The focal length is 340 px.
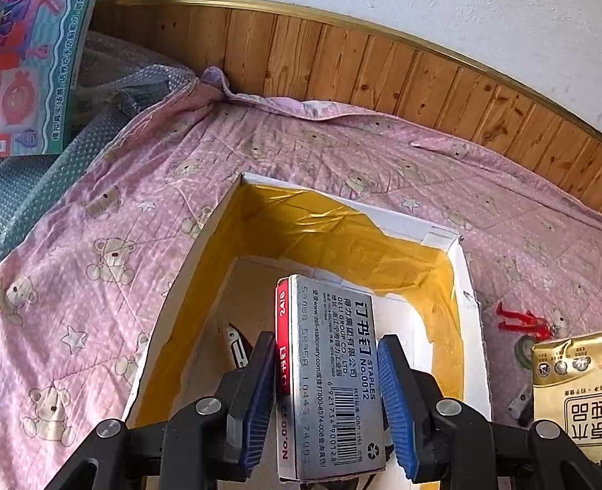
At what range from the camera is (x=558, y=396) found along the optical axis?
0.097 m

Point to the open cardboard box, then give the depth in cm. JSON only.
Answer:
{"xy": [471, 322], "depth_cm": 23.7}

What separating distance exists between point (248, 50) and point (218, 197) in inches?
14.43

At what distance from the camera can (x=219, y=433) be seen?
7.3 centimetres

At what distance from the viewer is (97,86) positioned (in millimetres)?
476

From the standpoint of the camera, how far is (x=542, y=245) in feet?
1.767

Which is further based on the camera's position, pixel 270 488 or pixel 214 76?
pixel 214 76

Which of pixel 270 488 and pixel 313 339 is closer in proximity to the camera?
pixel 313 339

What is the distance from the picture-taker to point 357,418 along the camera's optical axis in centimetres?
10.1

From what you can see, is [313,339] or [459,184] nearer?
[313,339]

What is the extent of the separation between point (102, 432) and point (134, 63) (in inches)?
25.03

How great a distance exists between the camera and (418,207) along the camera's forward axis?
1.718 feet

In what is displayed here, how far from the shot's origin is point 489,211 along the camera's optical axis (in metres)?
0.575

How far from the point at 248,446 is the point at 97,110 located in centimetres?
63.4

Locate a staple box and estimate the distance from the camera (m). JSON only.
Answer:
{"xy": [328, 378], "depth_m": 0.104}

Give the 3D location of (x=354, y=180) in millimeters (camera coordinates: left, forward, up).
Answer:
(-85, 530, 104)

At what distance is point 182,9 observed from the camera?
1.782ft

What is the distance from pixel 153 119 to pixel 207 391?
1.423ft

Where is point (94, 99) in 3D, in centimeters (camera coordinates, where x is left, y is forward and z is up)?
(37.6, 49.0, 26.0)
